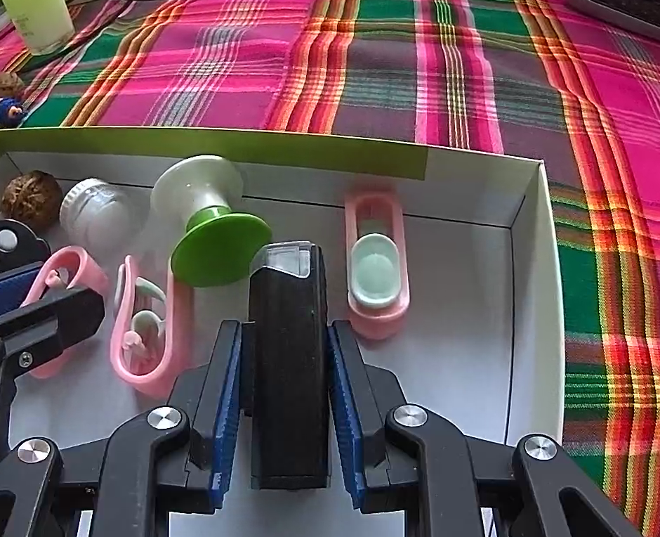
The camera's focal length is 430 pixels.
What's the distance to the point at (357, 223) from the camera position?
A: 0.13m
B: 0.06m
A: 0.13m

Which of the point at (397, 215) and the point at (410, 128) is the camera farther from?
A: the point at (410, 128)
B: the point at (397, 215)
A: the point at (410, 128)

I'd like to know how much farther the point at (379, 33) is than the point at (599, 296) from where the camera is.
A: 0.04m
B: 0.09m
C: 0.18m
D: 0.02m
B: 0.09m

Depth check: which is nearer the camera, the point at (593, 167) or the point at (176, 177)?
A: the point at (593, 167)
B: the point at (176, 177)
B: the point at (176, 177)

